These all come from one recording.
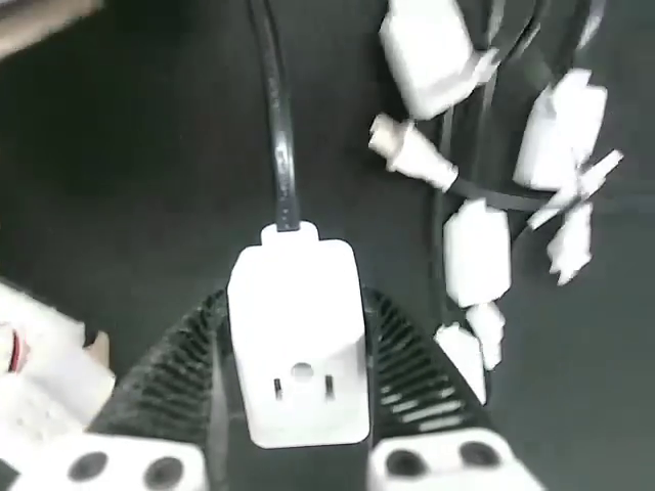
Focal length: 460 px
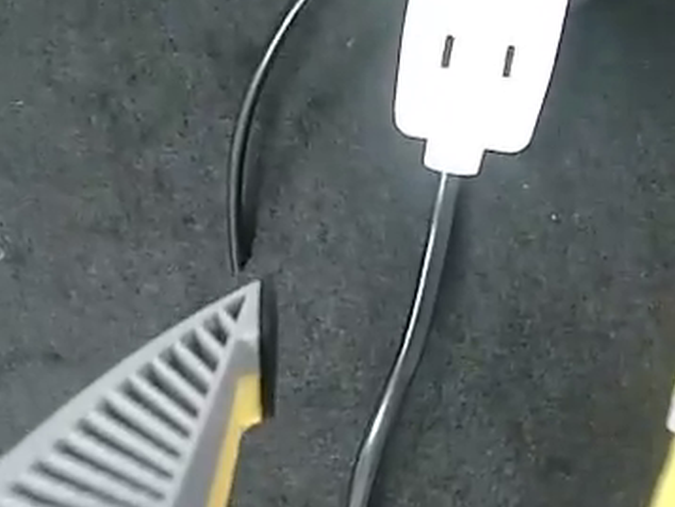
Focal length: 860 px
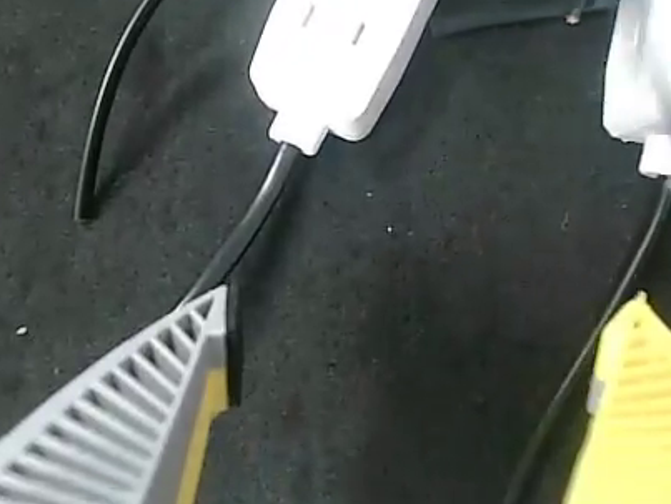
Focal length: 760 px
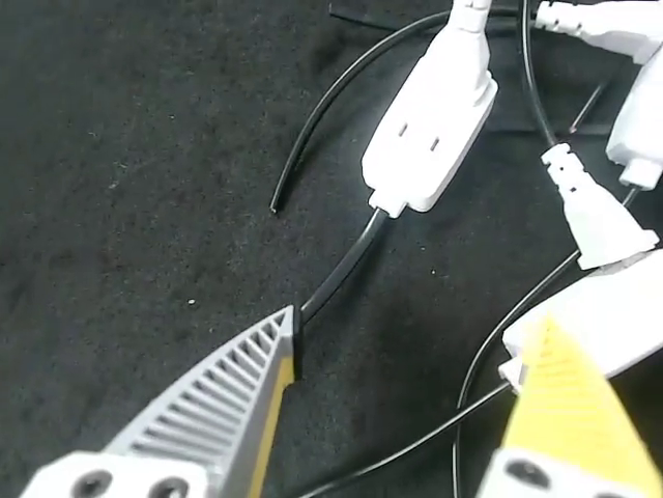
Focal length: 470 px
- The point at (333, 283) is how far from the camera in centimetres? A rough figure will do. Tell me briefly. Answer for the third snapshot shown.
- 17 cm from the camera.
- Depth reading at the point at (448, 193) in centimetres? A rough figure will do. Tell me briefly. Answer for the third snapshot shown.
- Around 17 cm.
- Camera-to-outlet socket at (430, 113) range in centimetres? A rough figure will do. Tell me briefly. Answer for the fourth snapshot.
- 16 cm, roughly.
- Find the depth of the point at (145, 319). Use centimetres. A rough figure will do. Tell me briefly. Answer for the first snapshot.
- Approximately 26 cm.
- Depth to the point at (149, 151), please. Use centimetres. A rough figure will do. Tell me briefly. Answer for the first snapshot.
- About 23 cm.
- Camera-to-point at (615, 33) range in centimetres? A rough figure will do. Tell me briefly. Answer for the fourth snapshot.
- It's roughly 15 cm from the lens.
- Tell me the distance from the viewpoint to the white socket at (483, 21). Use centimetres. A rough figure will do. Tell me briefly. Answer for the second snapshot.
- About 16 cm.
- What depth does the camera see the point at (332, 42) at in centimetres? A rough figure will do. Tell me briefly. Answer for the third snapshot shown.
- 16 cm, roughly.
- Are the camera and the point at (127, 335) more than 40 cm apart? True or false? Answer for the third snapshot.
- false
